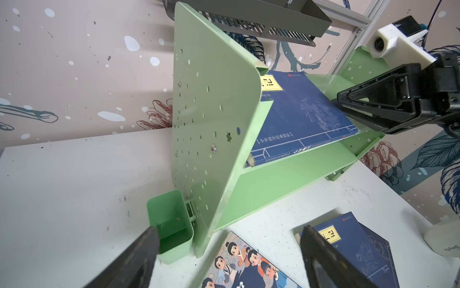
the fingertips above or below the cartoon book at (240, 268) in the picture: above
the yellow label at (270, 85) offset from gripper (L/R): 6.6 centimeters right
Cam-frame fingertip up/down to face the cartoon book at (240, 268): down
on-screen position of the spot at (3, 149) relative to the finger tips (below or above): above
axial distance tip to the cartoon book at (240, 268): 11.4 centimeters
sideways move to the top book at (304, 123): 10.0 centimeters right
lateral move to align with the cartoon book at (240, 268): 2.4 centimeters right
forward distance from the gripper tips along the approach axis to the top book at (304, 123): 13.4 centimeters
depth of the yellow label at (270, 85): 24.2 centimeters
